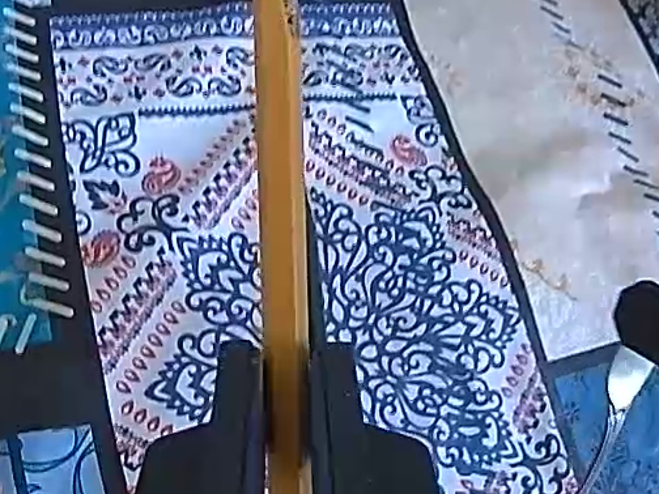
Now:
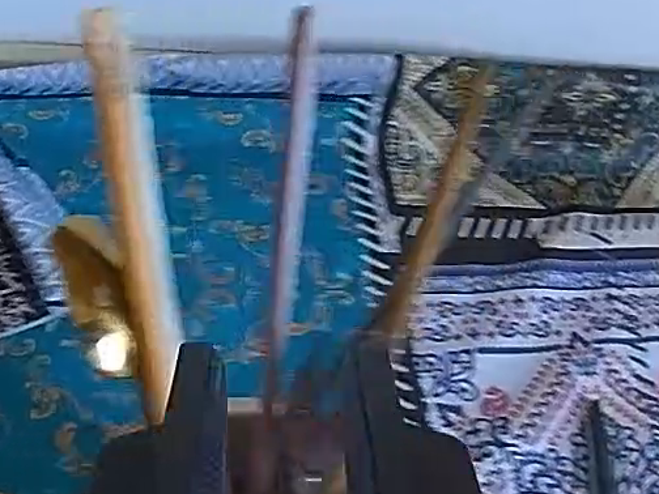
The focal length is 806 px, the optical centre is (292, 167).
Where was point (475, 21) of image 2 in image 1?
out of view
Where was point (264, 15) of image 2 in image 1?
out of view
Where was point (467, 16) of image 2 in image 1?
out of view
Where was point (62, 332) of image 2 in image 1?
out of view
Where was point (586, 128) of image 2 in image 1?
out of view
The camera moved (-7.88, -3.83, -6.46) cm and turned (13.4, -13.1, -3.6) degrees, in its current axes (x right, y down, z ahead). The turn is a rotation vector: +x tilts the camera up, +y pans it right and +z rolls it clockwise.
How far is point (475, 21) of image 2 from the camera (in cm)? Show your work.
In image 1: out of view, so can't triangulate
Depth ≈ 43.7 cm
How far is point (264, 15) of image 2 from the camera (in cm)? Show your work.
In image 1: out of view, so can't triangulate
Depth ≈ 42.5 cm
